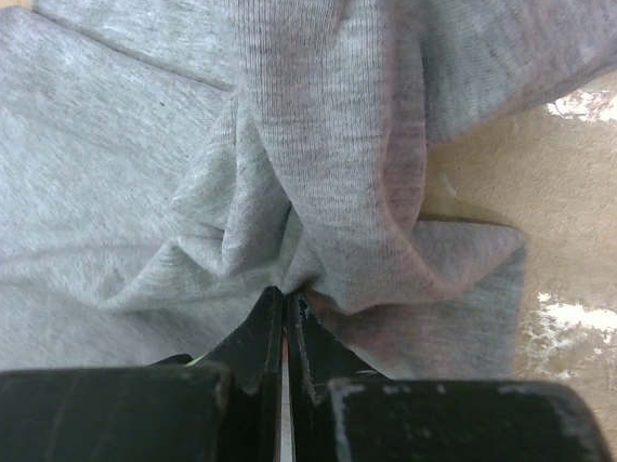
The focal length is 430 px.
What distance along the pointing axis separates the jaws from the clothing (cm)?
6.5cm
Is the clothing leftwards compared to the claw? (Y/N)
Y
